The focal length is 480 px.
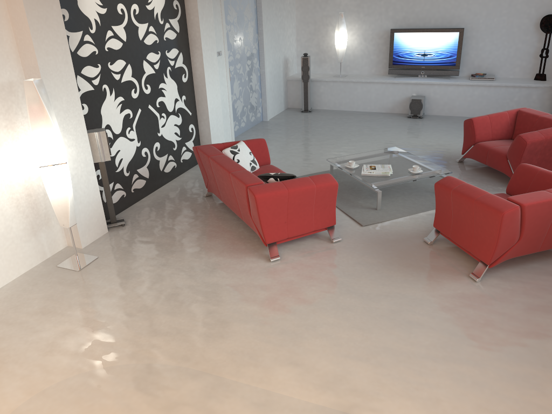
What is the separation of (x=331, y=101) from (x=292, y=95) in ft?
2.83

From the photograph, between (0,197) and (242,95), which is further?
(242,95)

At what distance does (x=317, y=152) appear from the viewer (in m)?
7.58

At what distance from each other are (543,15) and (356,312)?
7601mm

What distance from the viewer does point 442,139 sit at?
26.0ft

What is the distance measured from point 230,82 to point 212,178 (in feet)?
10.4

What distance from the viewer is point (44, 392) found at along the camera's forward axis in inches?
126

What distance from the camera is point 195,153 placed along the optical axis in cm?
571

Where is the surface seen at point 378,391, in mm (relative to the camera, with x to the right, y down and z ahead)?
(661, 1189, 3078)

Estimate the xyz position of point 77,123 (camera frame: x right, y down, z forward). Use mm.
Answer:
(-1964, -823, 4726)

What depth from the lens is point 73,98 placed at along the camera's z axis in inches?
183

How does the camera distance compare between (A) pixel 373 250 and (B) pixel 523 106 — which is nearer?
(A) pixel 373 250

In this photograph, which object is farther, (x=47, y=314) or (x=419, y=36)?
(x=419, y=36)

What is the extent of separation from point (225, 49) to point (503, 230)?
529 centimetres

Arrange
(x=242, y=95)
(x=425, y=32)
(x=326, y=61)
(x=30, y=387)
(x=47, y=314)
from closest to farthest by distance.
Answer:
(x=30, y=387)
(x=47, y=314)
(x=242, y=95)
(x=425, y=32)
(x=326, y=61)

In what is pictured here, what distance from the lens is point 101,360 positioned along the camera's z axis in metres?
3.45

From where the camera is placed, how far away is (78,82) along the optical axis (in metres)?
4.93

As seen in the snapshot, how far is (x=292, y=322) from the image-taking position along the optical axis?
375 cm

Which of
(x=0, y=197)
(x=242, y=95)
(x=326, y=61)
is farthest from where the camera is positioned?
(x=326, y=61)

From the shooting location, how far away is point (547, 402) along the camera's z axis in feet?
9.66

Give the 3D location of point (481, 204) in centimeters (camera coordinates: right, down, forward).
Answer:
(172, -2, 401)

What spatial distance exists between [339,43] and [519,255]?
672 cm

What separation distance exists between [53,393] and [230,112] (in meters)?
5.65
